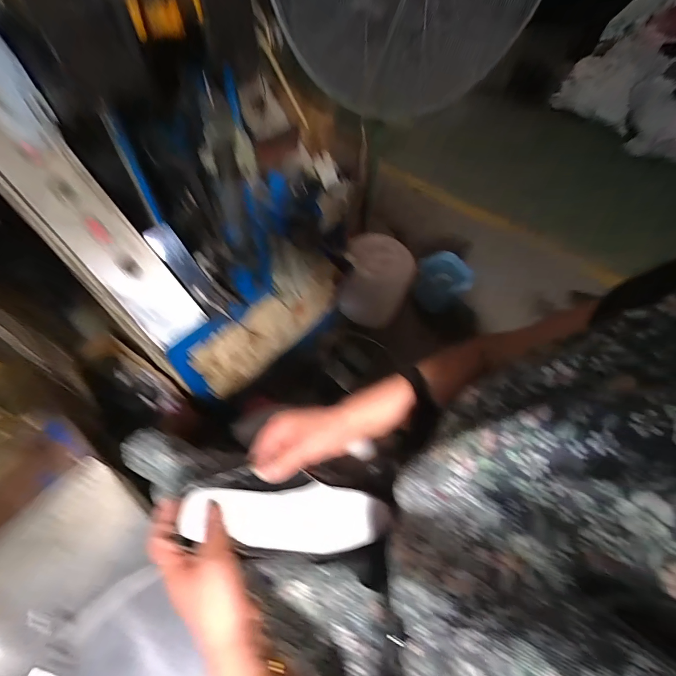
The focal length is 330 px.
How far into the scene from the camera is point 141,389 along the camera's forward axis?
102.7 cm

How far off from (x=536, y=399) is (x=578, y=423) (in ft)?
0.202

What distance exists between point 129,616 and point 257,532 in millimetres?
232

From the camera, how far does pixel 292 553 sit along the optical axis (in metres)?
0.338

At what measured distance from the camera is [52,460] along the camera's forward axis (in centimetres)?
55.1

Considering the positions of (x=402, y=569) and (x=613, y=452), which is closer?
(x=613, y=452)

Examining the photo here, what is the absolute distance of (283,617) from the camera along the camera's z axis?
0.376 metres

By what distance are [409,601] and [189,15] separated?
863 millimetres

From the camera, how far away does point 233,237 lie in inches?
33.76

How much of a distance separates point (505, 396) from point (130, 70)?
2.371ft

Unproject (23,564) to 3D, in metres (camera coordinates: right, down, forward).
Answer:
(-0.399, 0.287, 0.419)

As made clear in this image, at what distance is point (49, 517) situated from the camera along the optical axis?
449mm

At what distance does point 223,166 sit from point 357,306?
0.866m

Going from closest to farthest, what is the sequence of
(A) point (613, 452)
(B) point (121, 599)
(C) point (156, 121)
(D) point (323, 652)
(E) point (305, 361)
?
(A) point (613, 452), (D) point (323, 652), (B) point (121, 599), (C) point (156, 121), (E) point (305, 361)

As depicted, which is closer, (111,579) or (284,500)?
(284,500)

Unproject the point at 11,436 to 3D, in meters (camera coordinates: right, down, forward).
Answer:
(-0.611, 0.185, 0.619)

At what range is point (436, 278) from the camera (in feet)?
5.218

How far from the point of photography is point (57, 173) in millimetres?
656

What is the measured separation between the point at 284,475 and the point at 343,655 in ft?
0.619

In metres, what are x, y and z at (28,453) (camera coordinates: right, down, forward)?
(-0.535, 0.200, 0.573)

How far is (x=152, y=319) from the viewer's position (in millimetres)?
735

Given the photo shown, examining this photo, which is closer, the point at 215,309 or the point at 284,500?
the point at 284,500

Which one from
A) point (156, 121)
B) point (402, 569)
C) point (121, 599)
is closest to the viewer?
point (402, 569)
